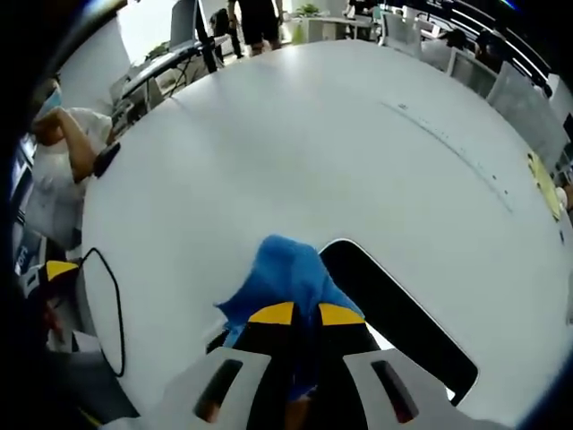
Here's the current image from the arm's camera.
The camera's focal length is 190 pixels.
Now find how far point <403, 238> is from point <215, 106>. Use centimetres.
35.4
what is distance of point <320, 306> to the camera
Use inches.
4.0
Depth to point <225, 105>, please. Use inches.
10.7
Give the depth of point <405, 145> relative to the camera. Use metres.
0.202
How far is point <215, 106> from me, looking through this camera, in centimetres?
27.6
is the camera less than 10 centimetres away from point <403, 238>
No
